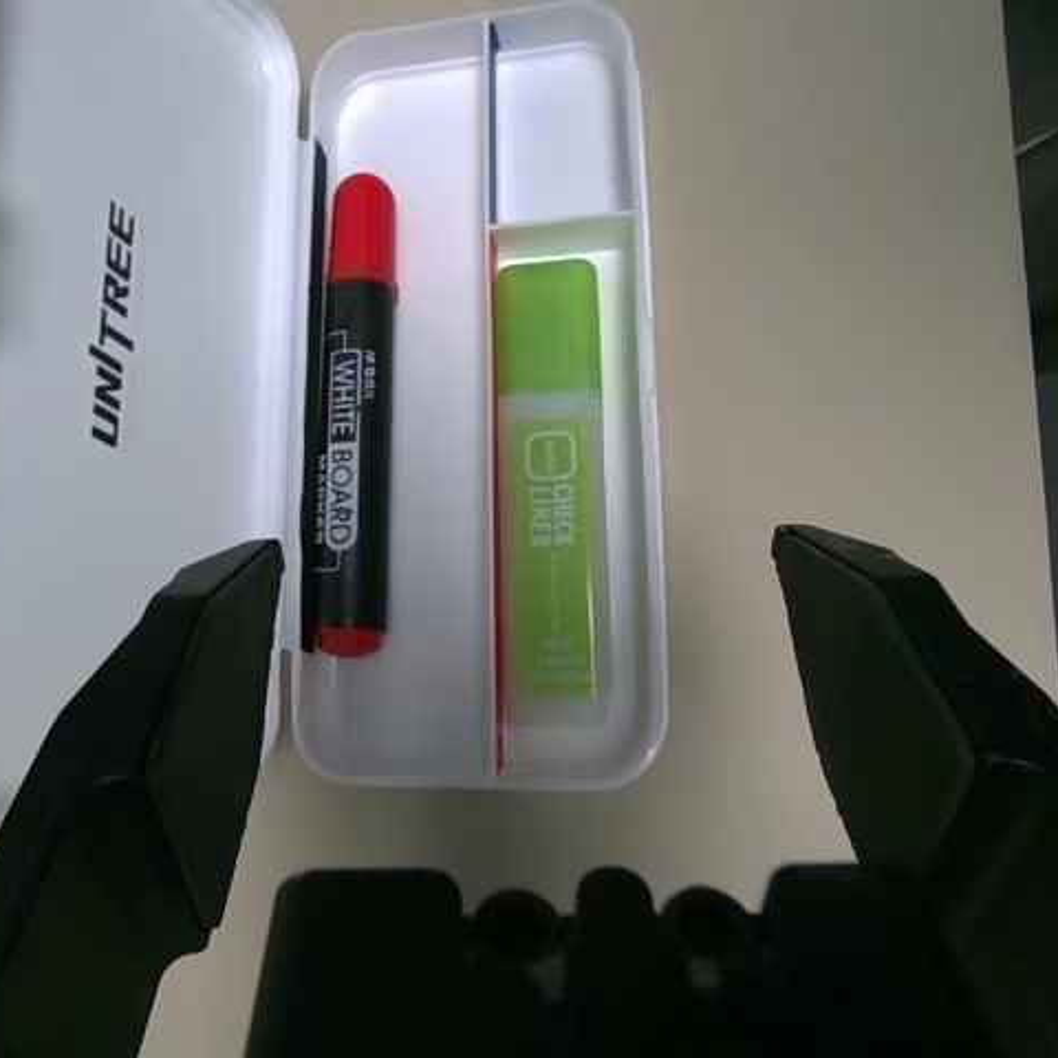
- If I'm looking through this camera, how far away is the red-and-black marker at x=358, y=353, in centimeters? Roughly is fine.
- Maybe 21 centimeters.
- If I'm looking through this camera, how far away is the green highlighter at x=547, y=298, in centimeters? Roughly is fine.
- Maybe 21 centimeters.
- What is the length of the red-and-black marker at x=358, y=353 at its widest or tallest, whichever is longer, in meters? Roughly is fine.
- Roughly 0.12 meters at its longest.
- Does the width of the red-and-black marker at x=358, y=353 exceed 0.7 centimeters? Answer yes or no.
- Yes.
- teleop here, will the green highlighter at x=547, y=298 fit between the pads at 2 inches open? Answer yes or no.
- Yes.
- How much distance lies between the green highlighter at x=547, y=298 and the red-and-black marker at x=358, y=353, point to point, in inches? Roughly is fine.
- 2 inches or so.
